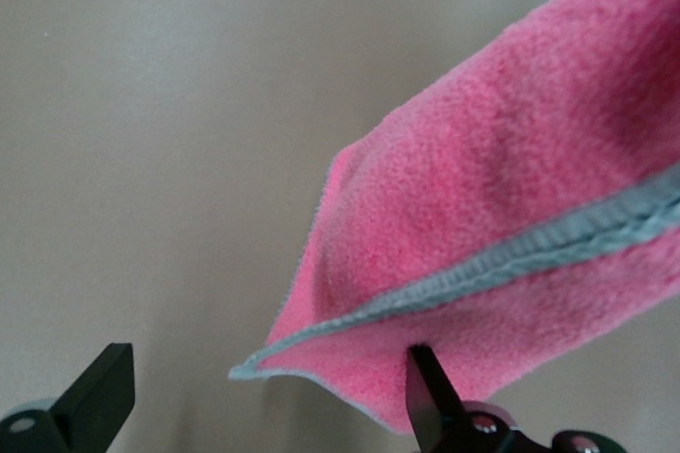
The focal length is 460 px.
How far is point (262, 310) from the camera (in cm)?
33.8
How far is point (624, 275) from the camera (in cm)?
11.3
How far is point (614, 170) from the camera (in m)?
0.108
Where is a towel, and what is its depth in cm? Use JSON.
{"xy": [497, 226], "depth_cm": 12.7}
